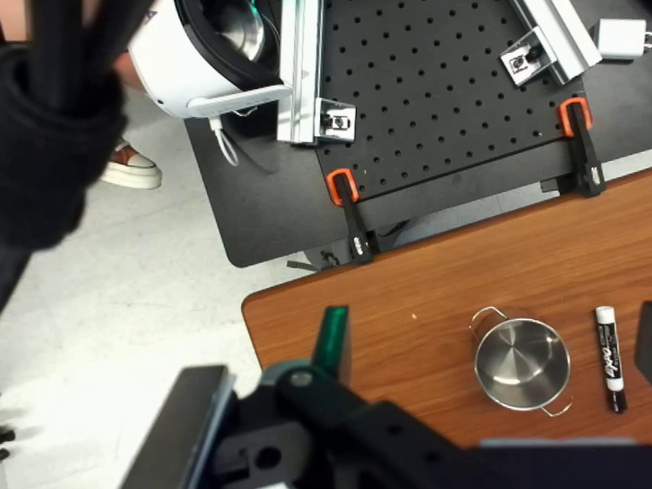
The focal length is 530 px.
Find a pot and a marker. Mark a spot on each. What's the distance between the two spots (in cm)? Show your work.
Pot: at (522, 365), depth ≈ 61.7 cm
Marker: at (611, 358), depth ≈ 60.6 cm
Difference across the image ≈ 9.9 cm
Depth difference = 61.7 − 60.6 = 1.1 cm
Straight-line distance = √(difference across the image² + depth difference²) = √(9.9² + 1.1²) = 10.0 cm
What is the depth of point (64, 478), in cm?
160.8
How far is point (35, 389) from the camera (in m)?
1.587
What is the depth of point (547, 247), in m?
0.608
